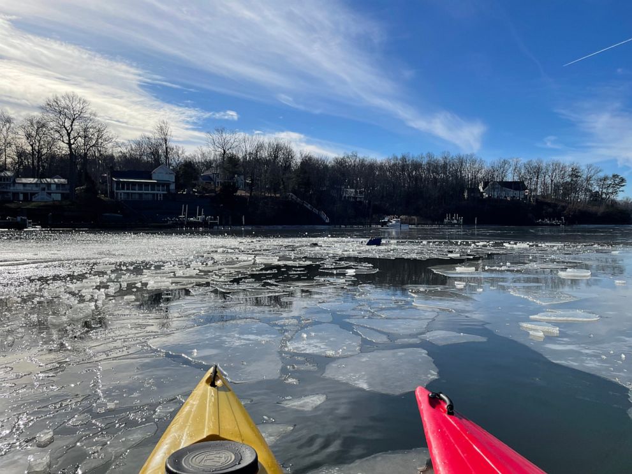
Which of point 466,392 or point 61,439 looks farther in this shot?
point 466,392

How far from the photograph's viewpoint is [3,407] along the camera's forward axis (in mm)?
4064

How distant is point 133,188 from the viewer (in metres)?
71.2

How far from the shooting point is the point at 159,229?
51.2 meters

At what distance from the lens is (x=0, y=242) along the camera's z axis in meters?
27.6

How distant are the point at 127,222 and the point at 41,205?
1221 cm

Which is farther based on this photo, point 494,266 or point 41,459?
point 494,266

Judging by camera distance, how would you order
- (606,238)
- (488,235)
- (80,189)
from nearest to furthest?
1. (606,238)
2. (488,235)
3. (80,189)

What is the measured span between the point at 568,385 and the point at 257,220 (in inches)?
2602

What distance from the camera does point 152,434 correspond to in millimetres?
3577

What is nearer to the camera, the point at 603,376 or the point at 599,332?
the point at 603,376

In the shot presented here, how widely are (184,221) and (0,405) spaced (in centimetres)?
5670

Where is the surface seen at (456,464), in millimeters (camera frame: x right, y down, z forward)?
(875, 1416, 2677)

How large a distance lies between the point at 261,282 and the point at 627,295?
8.73 meters

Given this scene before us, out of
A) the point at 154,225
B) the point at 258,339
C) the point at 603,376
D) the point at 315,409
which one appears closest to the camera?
the point at 315,409

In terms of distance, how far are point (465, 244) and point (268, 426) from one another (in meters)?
26.9

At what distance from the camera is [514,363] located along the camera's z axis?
5.25 meters

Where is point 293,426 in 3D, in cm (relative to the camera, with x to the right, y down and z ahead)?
(-20, 165, 375)

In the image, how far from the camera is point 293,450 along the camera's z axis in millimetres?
3369

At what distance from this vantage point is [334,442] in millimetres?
3505

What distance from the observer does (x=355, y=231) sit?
55247mm

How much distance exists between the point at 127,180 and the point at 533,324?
239 feet

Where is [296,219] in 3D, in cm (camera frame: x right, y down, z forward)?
(-321, -288, 7200)
